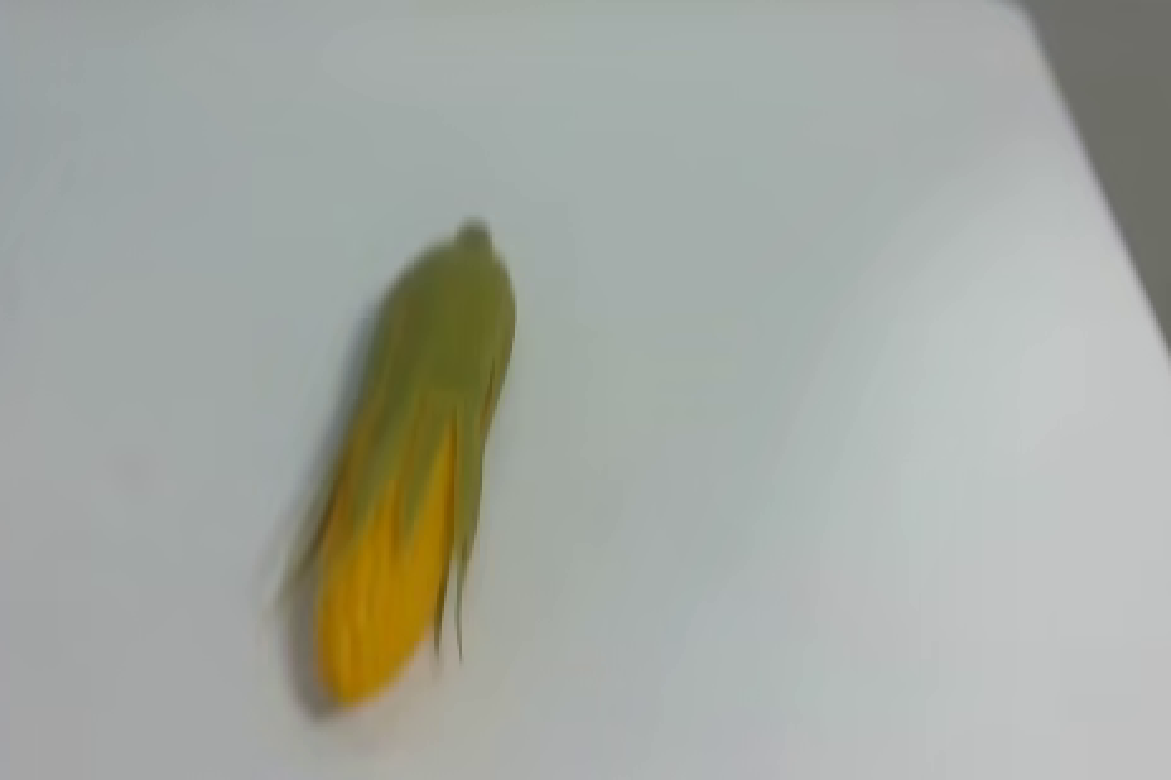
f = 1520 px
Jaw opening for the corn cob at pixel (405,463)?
4.8 cm

